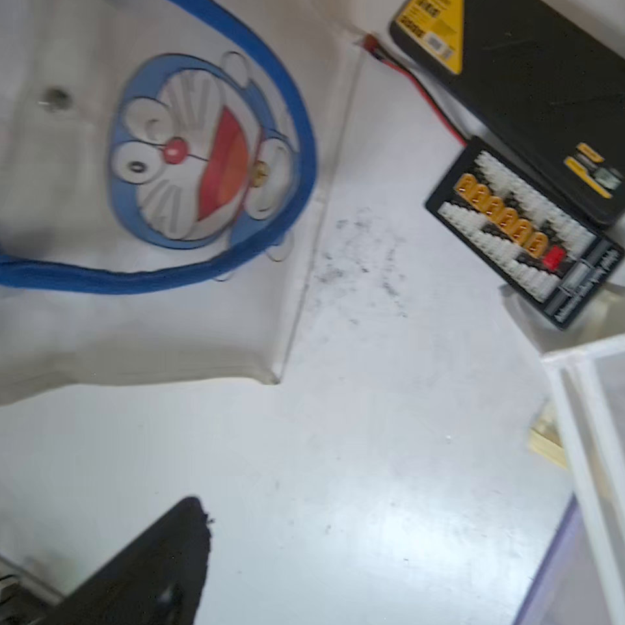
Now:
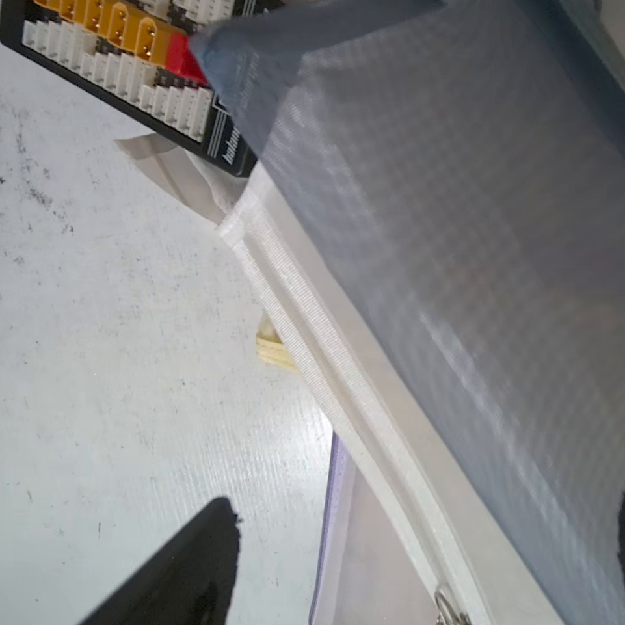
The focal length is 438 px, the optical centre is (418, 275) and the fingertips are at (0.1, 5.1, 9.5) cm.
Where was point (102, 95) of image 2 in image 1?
[480, 255]
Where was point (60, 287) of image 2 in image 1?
[378, 347]
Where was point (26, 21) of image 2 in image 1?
[447, 202]
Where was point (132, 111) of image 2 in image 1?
[498, 270]
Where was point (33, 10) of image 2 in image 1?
[454, 198]
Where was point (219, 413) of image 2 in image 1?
[470, 472]
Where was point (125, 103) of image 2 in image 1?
[496, 264]
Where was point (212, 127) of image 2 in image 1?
[553, 298]
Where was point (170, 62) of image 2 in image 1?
[542, 256]
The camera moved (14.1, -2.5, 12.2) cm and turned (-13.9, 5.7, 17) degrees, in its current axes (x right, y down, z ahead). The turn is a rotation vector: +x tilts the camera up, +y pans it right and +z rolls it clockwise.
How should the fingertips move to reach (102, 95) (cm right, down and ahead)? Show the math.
In image 1: (480, 255)
Lens distortion: small
With the camera's turn undone = (480, 255) rotated by (13.9, -5.7, -17) degrees = (413, 136)
Parallax in x = 413 - 102 = 311 px
Pixels from centre = 413 - 418 = -5 px
Depth = (focal length * move right - pixels from centre * move ahead) / parallax = (438 * 14.1 - (-5) * 12.2) / 311 = (6175.8 - (-61)) / 311 = 6236.8 / 311 = 20.1 cm
Right of the camera ~ -14.6 cm
Down from the camera ~ -7.8 cm
Offset = (right, down, depth) - fingertips = (-14.6, -7.8, 20.1) - (0.1, 5.1, 9.5) = (-14.7, -12.9, 10.6) cm
Would closing now pinch that exact spot? no
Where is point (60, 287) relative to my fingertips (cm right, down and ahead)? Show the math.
In image 1: (378, 347)
Lens distortion: small
With the camera's turn undone = (378, 347) rotated by (13.9, -5.7, -17) degrees = (342, 257)
Parallax in x = 342 - 60 = 282 px
Pixels from centre = 342 - 418 = -76 px
Depth = (focal length * move right - pixels from centre * move ahead) / parallax = (438 * 14.1 - (-76) * 12.2) / 282 = (6175.8 - (-927.2)) / 282 = 7103 / 282 = 25.2 cm
Right of the camera = (x - centre x) * depth / focal length = (60 - 418) * 25.2 / 438 = -20.6 cm
Down from the camera = (y - centre y) * depth / focal length = (287 - 275) * 25.2 / 438 = 0.7 cm
Offset = (right, down, depth) - fingertips = (-20.6, 0.7, 25.2) - (0.1, 5.1, 9.5) = (-20.7, -4.4, 15.7) cm
Would closing now pinch that exact spot? no
